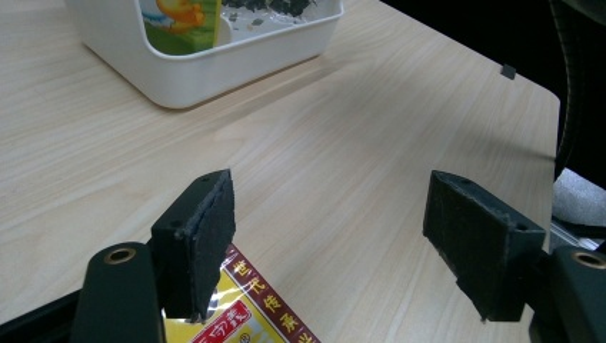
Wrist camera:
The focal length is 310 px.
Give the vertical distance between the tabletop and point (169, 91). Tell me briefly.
Its height is 2.3 cm.
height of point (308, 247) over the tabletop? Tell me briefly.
It's 0.0 cm up.
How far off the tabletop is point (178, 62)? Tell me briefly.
It's 4.7 cm up.
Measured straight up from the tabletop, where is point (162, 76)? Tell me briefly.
Its height is 3.4 cm.
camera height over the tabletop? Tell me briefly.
The camera is at 16.8 cm.
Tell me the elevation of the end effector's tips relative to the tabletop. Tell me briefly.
I'd estimate 8.3 cm.
